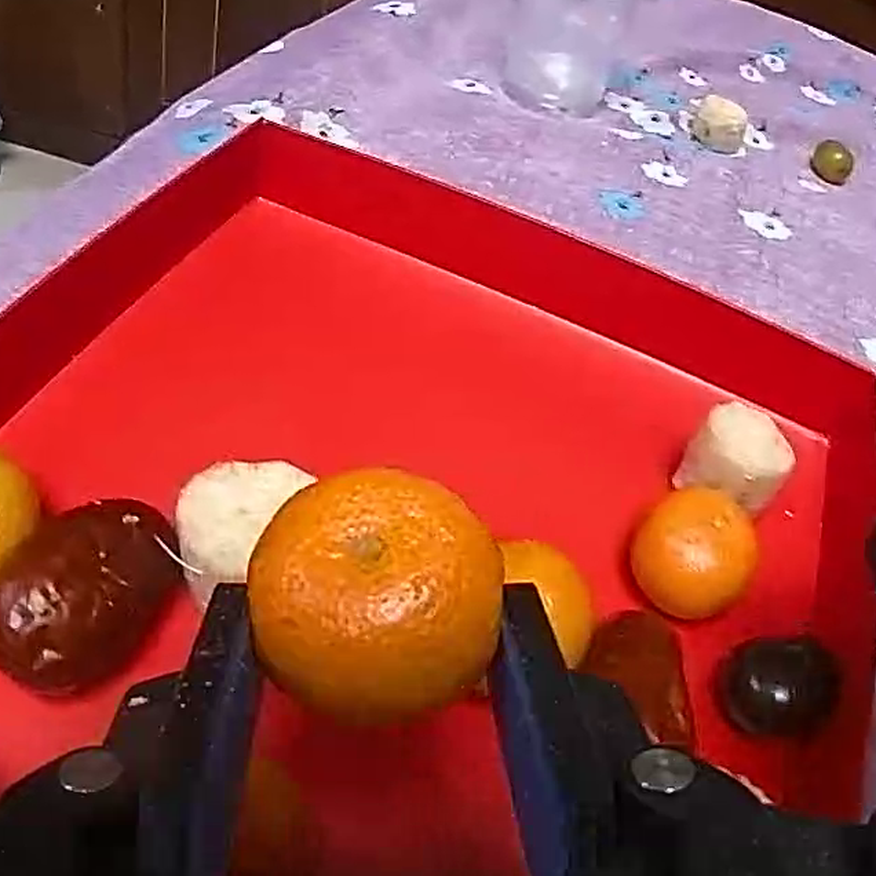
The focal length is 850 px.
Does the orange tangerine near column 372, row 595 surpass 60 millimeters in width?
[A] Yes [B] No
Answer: B
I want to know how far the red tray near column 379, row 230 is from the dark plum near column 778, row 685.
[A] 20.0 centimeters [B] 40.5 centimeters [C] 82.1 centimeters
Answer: A
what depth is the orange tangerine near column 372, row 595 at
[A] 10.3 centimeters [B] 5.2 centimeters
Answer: A
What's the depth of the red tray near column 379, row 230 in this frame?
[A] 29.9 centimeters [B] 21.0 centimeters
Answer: A
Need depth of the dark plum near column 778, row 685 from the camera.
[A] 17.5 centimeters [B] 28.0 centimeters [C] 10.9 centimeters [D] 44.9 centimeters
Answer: A
